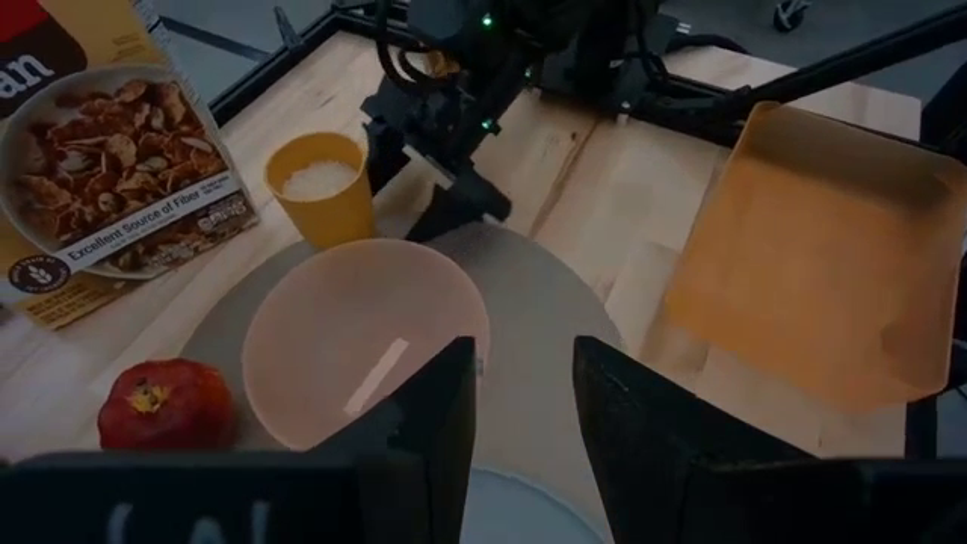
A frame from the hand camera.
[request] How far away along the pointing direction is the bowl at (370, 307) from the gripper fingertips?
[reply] approx. 11.0 in
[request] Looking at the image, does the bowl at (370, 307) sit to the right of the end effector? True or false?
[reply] false
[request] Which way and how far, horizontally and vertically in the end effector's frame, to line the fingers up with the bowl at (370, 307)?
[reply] 4.3 in left, then 4.3 in down
